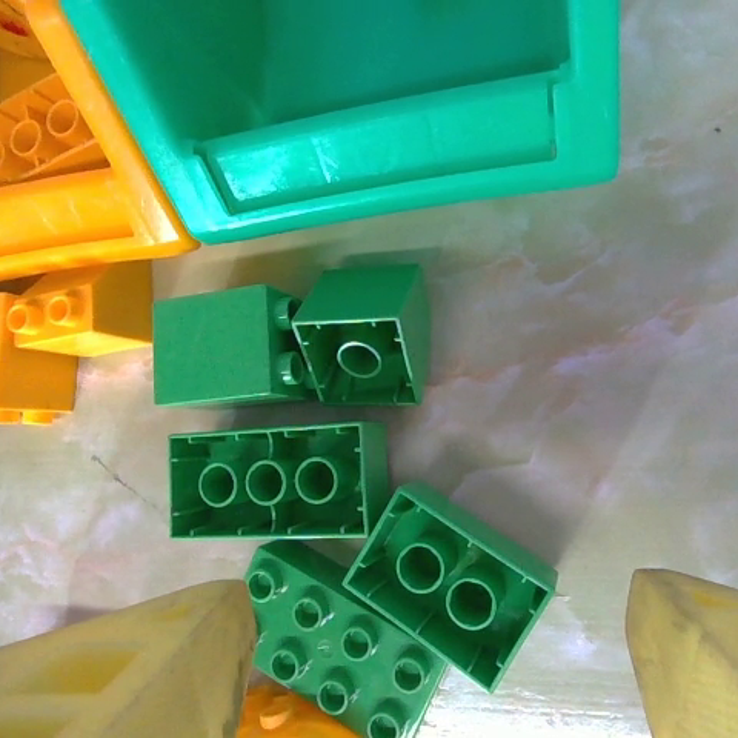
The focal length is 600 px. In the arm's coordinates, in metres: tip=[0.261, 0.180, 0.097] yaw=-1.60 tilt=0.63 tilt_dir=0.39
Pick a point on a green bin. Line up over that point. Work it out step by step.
Green bin: at (394, 139)
Going straight down, the gripper lands at: (515, 536)
Offset right in the image ≈ -0.022 m
Offset up in the image ≈ 0.101 m
Image right, in the arm's axes = (cos(yaw), sin(yaw)) = (cos(-1.60), sin(-1.60)) = (-0.029, -1.000)
Image up, in the arm's axes = (-sin(yaw), cos(yaw)) = (1.000, -0.029)
Move = offset right × image right + offset up × image up = -0.022 × (-0.029, -1.000) + 0.101 × (1.000, -0.029) = (0.102, 0.019) m
Goal = tip + move = (0.261, 0.180) + (0.102, 0.019) = (0.363, 0.199) m
Length of the move = √(0.102² + 0.019²) = 0.104 m
Lined up before the move (within 0.02 m)? 0.104 ≥ 0.02, so no
